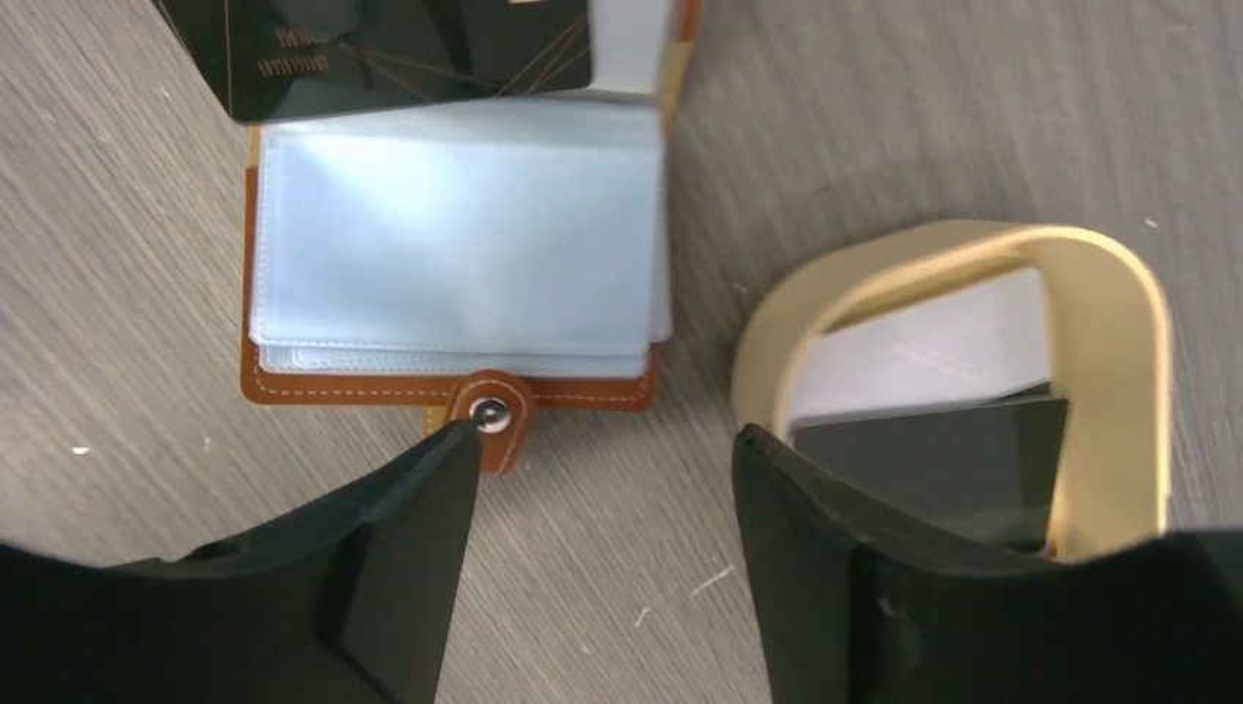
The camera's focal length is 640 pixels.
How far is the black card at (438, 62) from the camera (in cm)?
13.7
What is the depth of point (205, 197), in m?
0.16
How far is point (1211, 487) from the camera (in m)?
0.22
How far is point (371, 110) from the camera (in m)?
0.15
